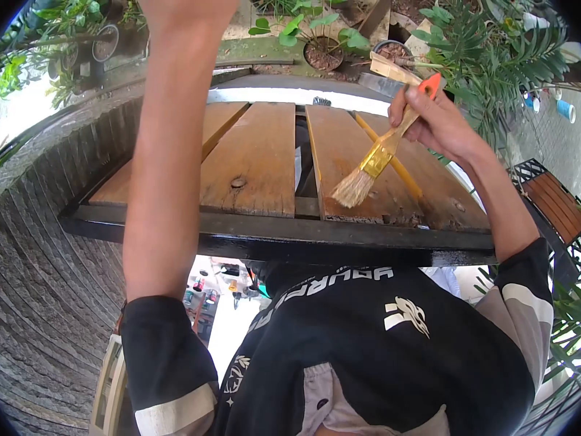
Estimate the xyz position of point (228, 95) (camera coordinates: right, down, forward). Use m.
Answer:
(-0.239, -0.480, 0.755)

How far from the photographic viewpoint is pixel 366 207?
253 millimetres

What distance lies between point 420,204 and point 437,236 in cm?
7.1

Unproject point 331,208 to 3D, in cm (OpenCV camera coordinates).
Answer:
(4.6, -1.1, 24.4)

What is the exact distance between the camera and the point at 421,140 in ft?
0.762

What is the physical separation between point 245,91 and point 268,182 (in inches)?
26.17

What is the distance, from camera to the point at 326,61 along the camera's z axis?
1.276 m

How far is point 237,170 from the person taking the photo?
0.294 meters

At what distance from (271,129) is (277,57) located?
157.8 centimetres

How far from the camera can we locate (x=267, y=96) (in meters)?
0.737

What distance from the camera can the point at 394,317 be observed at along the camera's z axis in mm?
170

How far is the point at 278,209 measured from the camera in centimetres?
24.1

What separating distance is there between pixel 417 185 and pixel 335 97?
2.138 ft

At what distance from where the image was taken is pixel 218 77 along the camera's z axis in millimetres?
936

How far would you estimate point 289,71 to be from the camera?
1604mm

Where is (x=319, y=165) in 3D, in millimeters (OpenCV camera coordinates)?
(43, -78, 329)

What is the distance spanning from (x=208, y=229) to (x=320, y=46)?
1592 mm
